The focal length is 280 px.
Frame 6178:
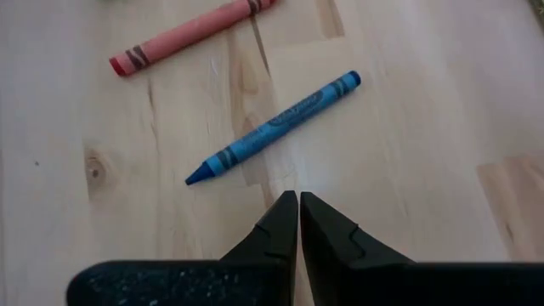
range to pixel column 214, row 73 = 13 cm
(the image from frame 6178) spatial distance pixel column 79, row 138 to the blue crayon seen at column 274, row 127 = 8 cm
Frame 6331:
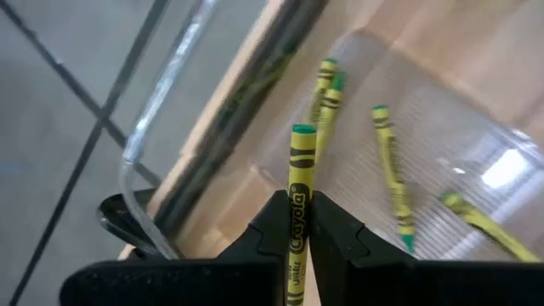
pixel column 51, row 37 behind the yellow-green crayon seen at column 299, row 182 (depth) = 156 cm
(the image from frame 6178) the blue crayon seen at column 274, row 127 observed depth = 12 cm
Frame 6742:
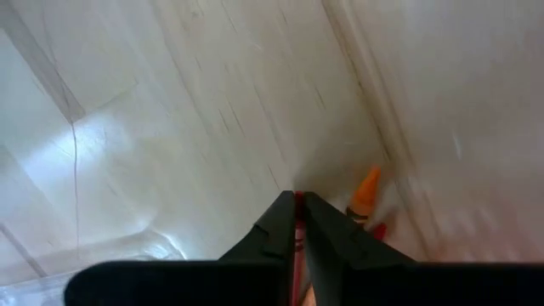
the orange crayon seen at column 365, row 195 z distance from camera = 10 cm
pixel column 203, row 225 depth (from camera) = 13 cm
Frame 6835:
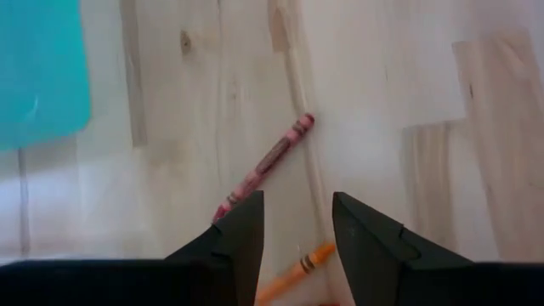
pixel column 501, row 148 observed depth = 16 cm
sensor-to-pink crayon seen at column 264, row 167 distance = 18 cm
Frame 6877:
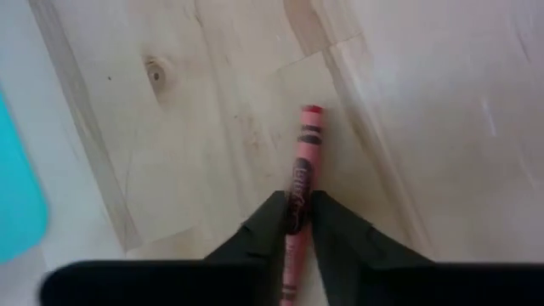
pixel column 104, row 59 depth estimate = 11 cm
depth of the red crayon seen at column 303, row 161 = 10 cm
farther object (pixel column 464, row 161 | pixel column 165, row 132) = pixel column 165, row 132
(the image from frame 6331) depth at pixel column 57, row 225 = 174 cm
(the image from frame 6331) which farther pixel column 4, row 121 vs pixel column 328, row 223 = pixel column 4, row 121
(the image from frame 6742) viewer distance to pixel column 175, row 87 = 10 cm
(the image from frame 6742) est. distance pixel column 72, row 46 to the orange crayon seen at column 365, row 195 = 13 cm
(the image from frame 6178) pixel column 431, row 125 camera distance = 13 cm
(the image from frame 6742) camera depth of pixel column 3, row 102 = 13 cm
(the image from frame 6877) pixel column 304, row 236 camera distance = 10 cm
